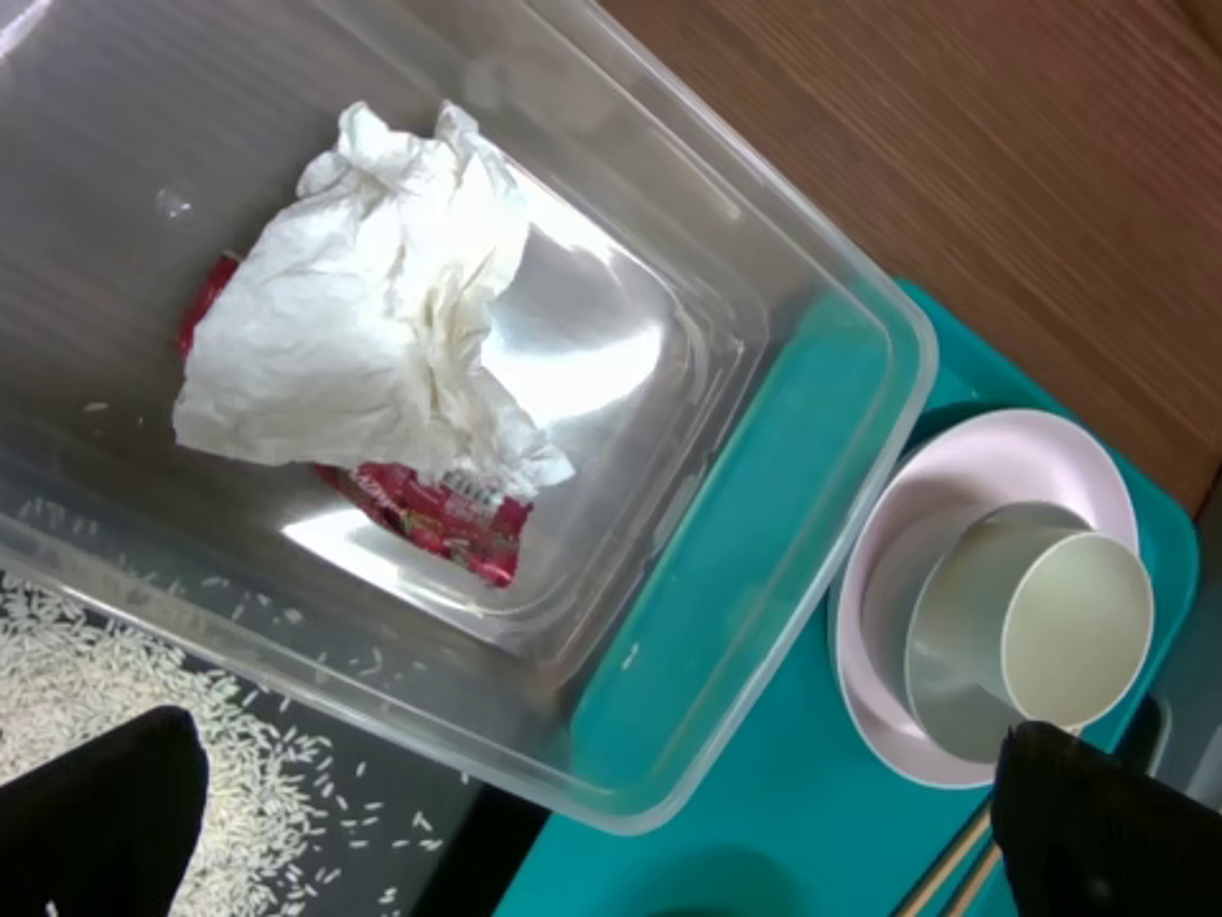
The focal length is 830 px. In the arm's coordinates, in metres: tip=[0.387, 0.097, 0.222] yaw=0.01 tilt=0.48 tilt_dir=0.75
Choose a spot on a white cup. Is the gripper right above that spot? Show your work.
White cup: at (1034, 622)
Where the gripper would land: (394, 486)
Error right in the picture ≈ 0.229 m
Error up in the picture ≈ -0.056 m
Picture right, in the arm's axes = (cos(yaw), sin(yaw)) = (cos(0.01), sin(0.01)) = (1.000, 0.010)
Picture up, in the arm's axes = (-sin(yaw), cos(yaw)) = (-0.010, 1.000)
Move = error right × picture right + error up × picture up = 0.229 × (1.000, 0.010) + (-0.056) × (-0.010, 1.000) = (0.230, -0.054) m
Goal = tip + move = (0.387, 0.097) + (0.230, -0.054) = (0.617, 0.043) m
Length of the move = √(0.230² + (-0.054)²) = 0.236 m
Lined up (within 0.02 m)? 0.236 ≥ 0.02, so no
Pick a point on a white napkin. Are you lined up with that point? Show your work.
White napkin: at (337, 378)
Where the gripper would land: (394, 486)
Error right in the picture ≈ -0.017 m
Error up in the picture ≈ 0.035 m
Picture right, in the arm's axes = (cos(yaw), sin(yaw)) = (cos(0.01), sin(0.01)) = (1.000, 0.010)
Picture up, in the arm's axes = (-sin(yaw), cos(yaw)) = (-0.010, 1.000)
Move = error right × picture right + error up × picture up = -0.017 × (1.000, 0.010) + 0.035 × (-0.010, 1.000) = (-0.017, 0.035) m
Goal = tip + move = (0.387, 0.097) + (-0.017, 0.035) = (0.370, 0.132) m
Length of the move = √((-0.017)² + 0.035²) = 0.039 m
Lined up (within 0.02 m)? 0.039 ≥ 0.02, so no
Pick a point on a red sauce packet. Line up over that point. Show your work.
Red sauce packet: at (456, 520)
Where the gripper would land: (394, 486)
Error right in the picture ≈ 0.021 m
Error up in the picture ≈ -0.013 m
Picture right, in the arm's axes = (cos(yaw), sin(yaw)) = (cos(0.01), sin(0.01)) = (1.000, 0.010)
Picture up, in the arm's axes = (-sin(yaw), cos(yaw)) = (-0.010, 1.000)
Move = error right × picture right + error up × picture up = 0.021 × (1.000, 0.010) + (-0.013) × (-0.010, 1.000) = (0.021, -0.013) m
Goal = tip + move = (0.387, 0.097) + (0.021, -0.013) = (0.408, 0.084) m
Length of the move = √(0.021² + (-0.013)²) = 0.025 m
Lined up before the move (within 0.02 m)? 0.025 ≥ 0.02, so no
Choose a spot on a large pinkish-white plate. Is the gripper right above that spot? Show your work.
Large pinkish-white plate: at (1017, 457)
Where the gripper would land: (394, 486)
Error right in the picture ≈ 0.295 m
Error up in the picture ≈ -0.005 m (measured parallel to the ground, though from here the point appears above the landing spot)
Picture right, in the arm's axes = (cos(yaw), sin(yaw)) = (cos(0.01), sin(0.01)) = (1.000, 0.010)
Picture up, in the arm's axes = (-sin(yaw), cos(yaw)) = (-0.010, 1.000)
Move = error right × picture right + error up × picture up = 0.295 × (1.000, 0.010) + (-0.005) × (-0.010, 1.000) = (0.295, -0.002) m
Goal = tip + move = (0.387, 0.097) + (0.295, -0.002) = (0.682, 0.095) m
Length of the move = √(0.295² + (-0.002)²) = 0.295 m
Lined up (within 0.02 m)? 0.295 ≥ 0.02, so no
